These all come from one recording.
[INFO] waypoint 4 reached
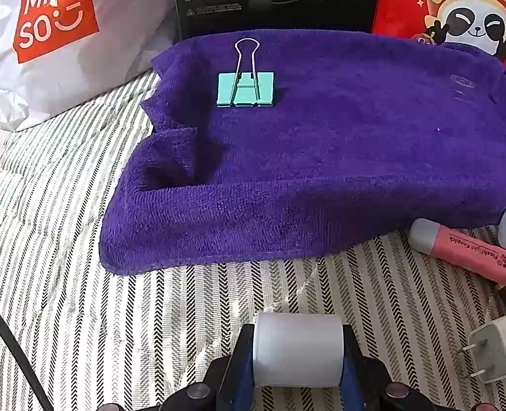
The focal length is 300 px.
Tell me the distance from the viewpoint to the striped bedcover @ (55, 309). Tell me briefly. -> The striped bedcover @ (55, 309) is at a depth of 135 millimetres.
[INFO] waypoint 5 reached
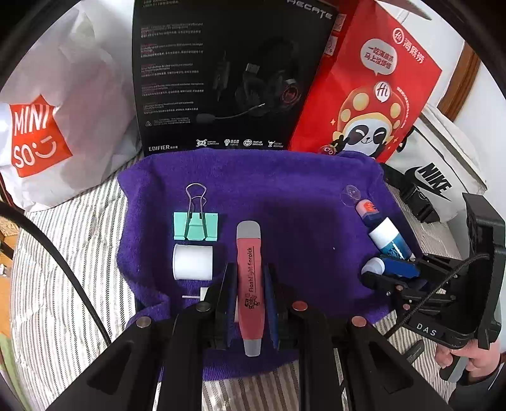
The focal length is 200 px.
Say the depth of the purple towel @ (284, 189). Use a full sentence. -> The purple towel @ (284, 189) lies at roughly 236 millimetres from the camera.
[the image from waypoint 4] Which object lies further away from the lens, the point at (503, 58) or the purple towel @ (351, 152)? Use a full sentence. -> Depth comparison of the point at (503, 58) and the purple towel @ (351, 152): the farther is the point at (503, 58).
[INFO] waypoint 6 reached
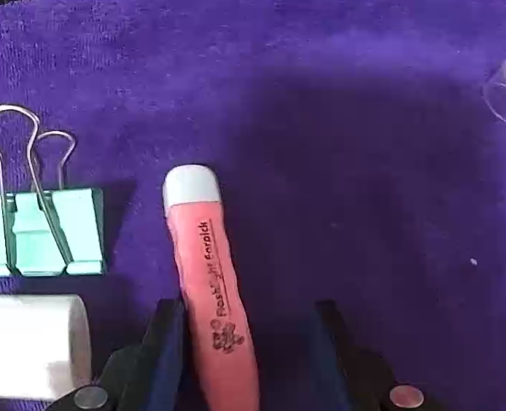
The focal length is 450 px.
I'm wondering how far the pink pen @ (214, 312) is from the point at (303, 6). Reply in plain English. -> Straight-line distance, the point at (303, 6) to the pink pen @ (214, 312): 121 millimetres.
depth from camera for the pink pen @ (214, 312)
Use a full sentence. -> The distance between the camera and the pink pen @ (214, 312) comes out to 120 millimetres.
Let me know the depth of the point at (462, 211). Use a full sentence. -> The picture puts the point at (462, 211) at a depth of 158 millimetres.
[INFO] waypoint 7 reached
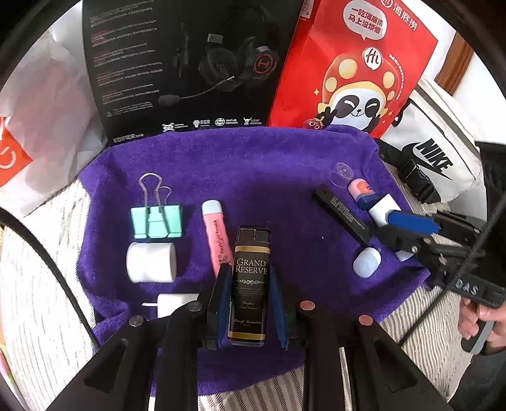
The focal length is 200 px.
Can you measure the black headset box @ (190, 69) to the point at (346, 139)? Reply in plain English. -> Straight-line distance, the black headset box @ (190, 69) to the point at (346, 139): 208 millimetres.
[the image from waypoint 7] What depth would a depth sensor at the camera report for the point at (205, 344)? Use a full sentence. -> Relative to the camera, the point at (205, 344) sits at a depth of 66 millimetres.
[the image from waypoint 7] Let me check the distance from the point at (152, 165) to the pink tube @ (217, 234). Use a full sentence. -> The real-world distance between the point at (152, 165) and the pink tube @ (217, 234) is approximately 95 millimetres.
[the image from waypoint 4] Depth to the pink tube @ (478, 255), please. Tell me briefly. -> The pink tube @ (478, 255) is at a depth of 117 millimetres.
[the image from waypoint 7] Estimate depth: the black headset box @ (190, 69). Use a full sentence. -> Seen from the camera, the black headset box @ (190, 69) lies at a depth of 142 millimetres.
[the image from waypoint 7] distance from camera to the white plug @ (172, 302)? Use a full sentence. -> The z-distance from the camera to the white plug @ (172, 302) is 107 millimetres.
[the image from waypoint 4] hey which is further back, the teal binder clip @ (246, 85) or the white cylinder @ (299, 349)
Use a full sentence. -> Depth comparison of the teal binder clip @ (246, 85) and the white cylinder @ (299, 349): the farther is the teal binder clip.
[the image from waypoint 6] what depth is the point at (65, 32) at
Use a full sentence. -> From the lens, the point at (65, 32) is about 141 millimetres away.
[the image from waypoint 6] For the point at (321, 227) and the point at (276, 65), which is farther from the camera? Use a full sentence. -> In terms of distance to the camera, between the point at (321, 227) and the point at (276, 65) the larger belongs to the point at (276, 65).
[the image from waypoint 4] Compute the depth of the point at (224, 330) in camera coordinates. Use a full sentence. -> Looking through the camera, the point at (224, 330) is about 123 millimetres away.
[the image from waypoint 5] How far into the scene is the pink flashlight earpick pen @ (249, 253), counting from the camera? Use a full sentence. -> The estimated depth of the pink flashlight earpick pen @ (249, 253) from the camera is 122 millimetres.
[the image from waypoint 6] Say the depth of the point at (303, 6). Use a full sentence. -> The distance from the camera to the point at (303, 6) is 164 millimetres.
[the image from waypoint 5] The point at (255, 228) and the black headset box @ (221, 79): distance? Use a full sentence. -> The actual distance between the point at (255, 228) and the black headset box @ (221, 79) is close to 165 millimetres.
